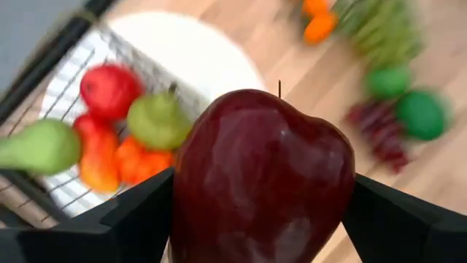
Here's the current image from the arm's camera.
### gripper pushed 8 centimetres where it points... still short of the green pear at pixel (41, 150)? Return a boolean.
true

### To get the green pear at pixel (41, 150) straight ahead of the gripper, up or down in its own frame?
down

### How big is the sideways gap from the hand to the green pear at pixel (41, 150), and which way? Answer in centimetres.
left: 23.4

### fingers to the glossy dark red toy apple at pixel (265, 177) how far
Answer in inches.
1.5

